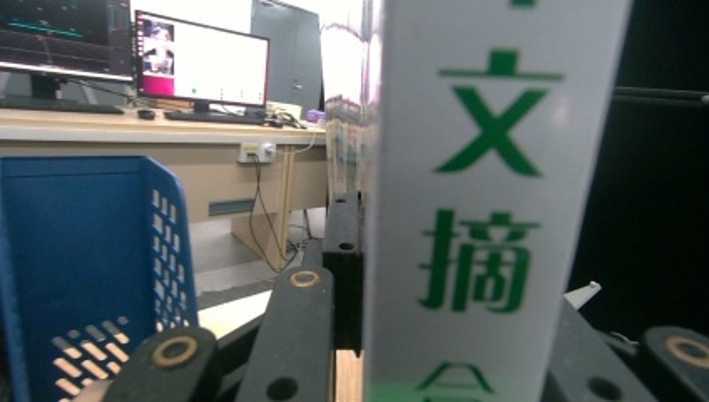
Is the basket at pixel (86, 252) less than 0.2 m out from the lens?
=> No
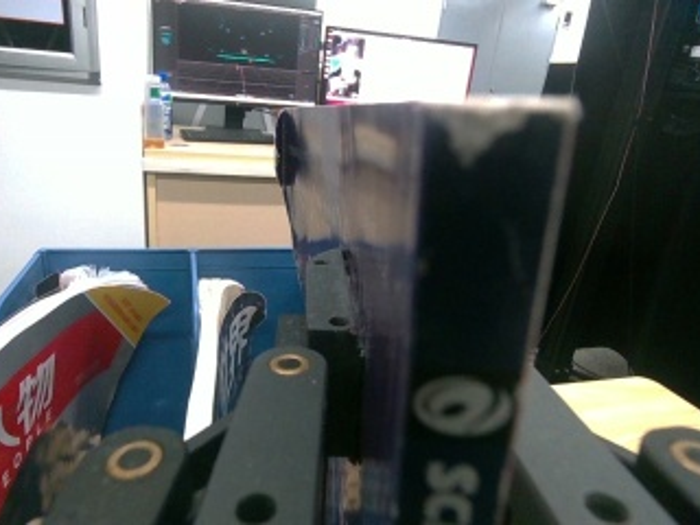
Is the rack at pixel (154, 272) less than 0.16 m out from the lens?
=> No
